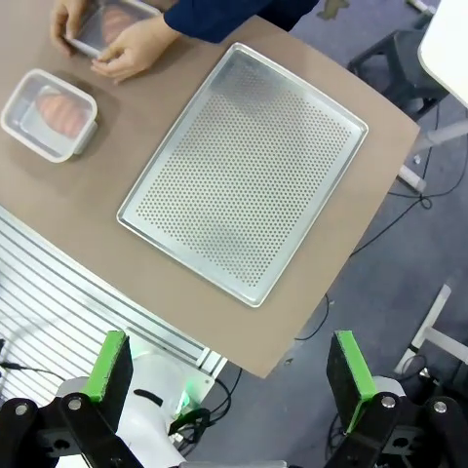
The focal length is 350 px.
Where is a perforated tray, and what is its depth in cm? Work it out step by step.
Pixel: (228, 197)
Endpoints: (173, 127), (315, 218)
Size in pixels = √((315 − 173)² + (218 − 127)²) = 169 px
Actual size ≈ 30.7 cm
Depth = focal length × actual size ÷ size in pixels = 350 × 30.7 ÷ 169 = 63.6 cm
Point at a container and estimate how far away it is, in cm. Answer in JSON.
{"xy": [48, 114], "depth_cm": 56.5}
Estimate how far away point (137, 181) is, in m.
0.610
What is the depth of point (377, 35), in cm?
150.3
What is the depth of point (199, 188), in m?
0.624
